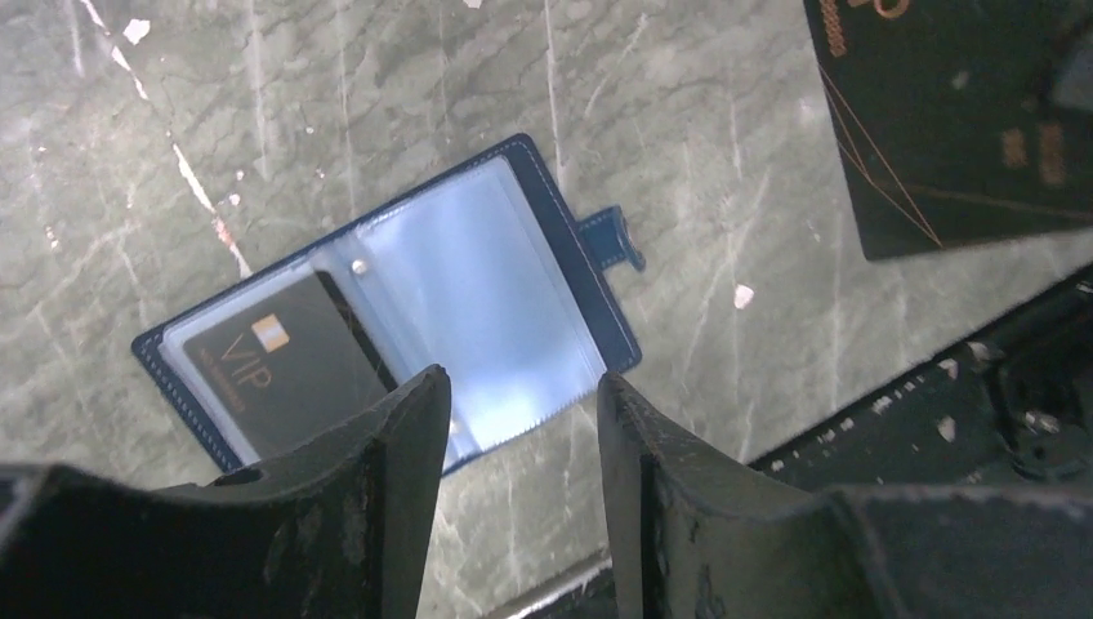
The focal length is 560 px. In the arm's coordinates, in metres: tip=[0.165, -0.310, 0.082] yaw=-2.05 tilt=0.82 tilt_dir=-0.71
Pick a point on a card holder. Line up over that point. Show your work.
Card holder: at (453, 283)
Going straight down, the gripper lands at: (490, 344)
Offset right in the image: about -0.014 m
Offset up in the image: about 0.022 m
Image right, in the arm's axes = (cos(yaw), sin(yaw)) = (cos(-2.05), sin(-2.05)) = (-0.461, -0.887)
Image up, in the arm's axes = (-sin(yaw), cos(yaw)) = (0.887, -0.461)
Move = offset right * image right + offset up * image up = -0.014 * (-0.461, -0.887) + 0.022 * (0.887, -0.461) = (0.026, 0.002) m
Goal = tip + move = (0.165, -0.310) + (0.026, 0.002) = (0.191, -0.308) m
Length of the move = sqrt(0.026^2 + 0.002^2) = 0.026 m
Lined up before the move (within 0.02 m)? 0.026 >= 0.02, so no
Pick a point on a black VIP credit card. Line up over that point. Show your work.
Black VIP credit card: at (286, 360)
Going straight down, the gripper lands at: (490, 344)
Offset right in the image: about -0.072 m
Offset up in the image: about -0.005 m
Image right, in the arm's axes = (cos(yaw), sin(yaw)) = (cos(-2.05), sin(-2.05)) = (-0.461, -0.887)
Image up, in the arm's axes = (-sin(yaw), cos(yaw)) = (0.887, -0.461)
Move = offset right * image right + offset up * image up = -0.072 * (-0.461, -0.887) + (-0.005) * (0.887, -0.461) = (0.029, 0.066) m
Goal = tip + move = (0.165, -0.310) + (0.029, 0.066) = (0.194, -0.244) m
Length of the move = sqrt(0.029^2 + 0.066^2) = 0.072 m
Lined up before the move (within 0.02 m)? 0.072 >= 0.02, so no
